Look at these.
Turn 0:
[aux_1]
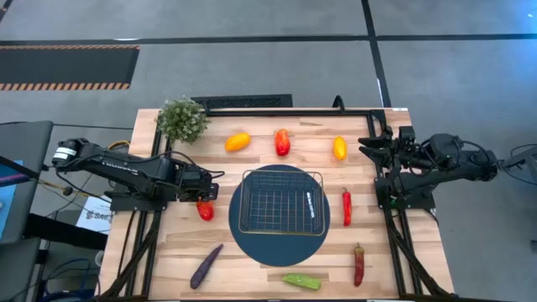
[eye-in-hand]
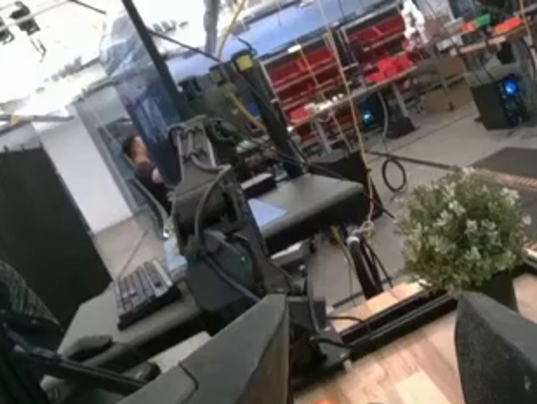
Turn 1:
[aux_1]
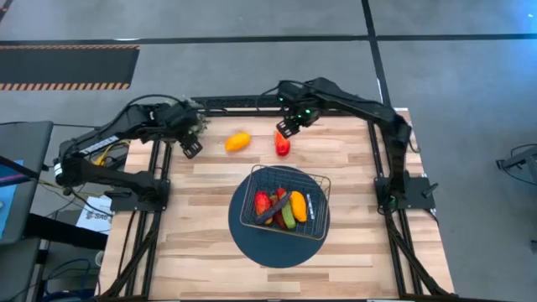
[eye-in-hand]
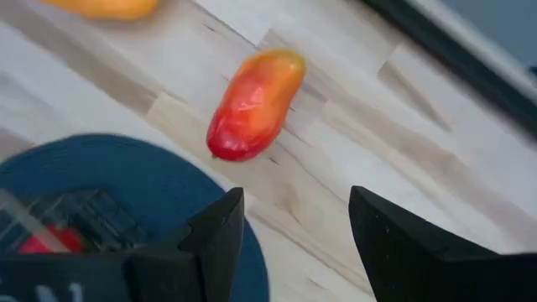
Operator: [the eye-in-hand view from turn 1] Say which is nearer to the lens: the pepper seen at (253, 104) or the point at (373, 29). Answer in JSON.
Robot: {"result": "pepper seen at (253, 104)"}
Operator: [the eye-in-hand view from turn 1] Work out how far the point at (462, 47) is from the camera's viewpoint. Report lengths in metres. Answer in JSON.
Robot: {"result_m": 0.27}
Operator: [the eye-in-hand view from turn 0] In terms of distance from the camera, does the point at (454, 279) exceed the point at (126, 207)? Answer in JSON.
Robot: {"result": false}
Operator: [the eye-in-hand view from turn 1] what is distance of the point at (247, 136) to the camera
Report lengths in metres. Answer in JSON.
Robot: {"result_m": 0.24}
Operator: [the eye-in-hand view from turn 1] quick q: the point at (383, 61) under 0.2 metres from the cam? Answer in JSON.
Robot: {"result": false}
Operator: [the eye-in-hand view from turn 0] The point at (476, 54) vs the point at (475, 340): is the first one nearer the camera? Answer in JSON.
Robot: {"result": false}
